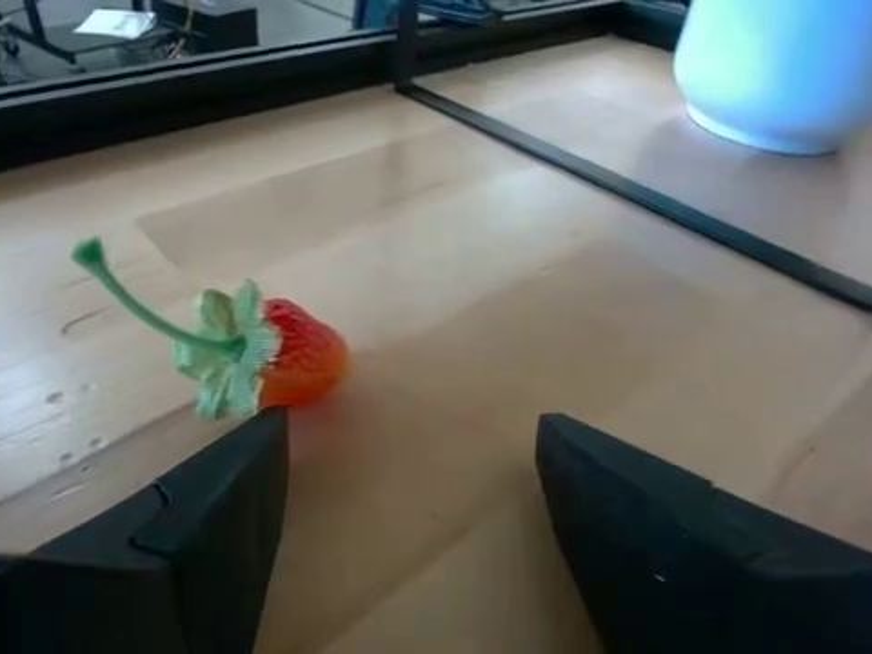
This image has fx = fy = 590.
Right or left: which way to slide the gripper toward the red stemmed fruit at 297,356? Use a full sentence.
Relative to my fingers, the red stemmed fruit at 297,356 is on my left.
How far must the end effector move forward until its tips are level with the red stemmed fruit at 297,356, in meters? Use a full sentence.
Ignoring sideways offset, the red stemmed fruit at 297,356 is ahead of the fingertips along the approach axis by 0.014 m.
